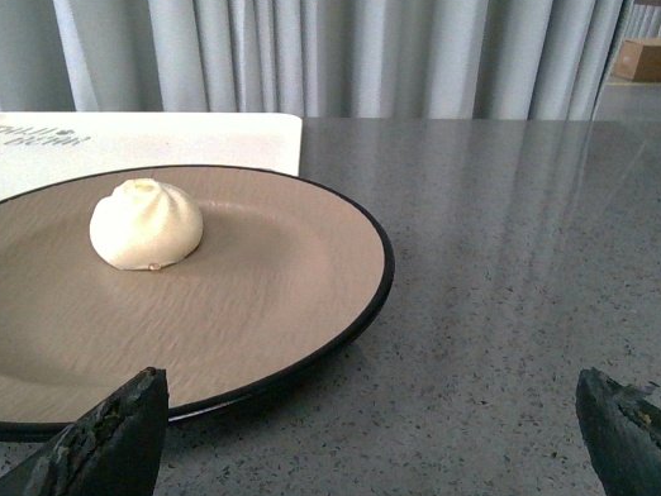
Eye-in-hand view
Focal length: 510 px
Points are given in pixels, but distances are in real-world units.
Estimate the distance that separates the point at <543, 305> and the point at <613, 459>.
213 millimeters.
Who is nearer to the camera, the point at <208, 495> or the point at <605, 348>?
The point at <208, 495>.
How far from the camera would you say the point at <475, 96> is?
694 millimeters.
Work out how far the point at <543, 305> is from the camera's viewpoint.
287 millimeters.
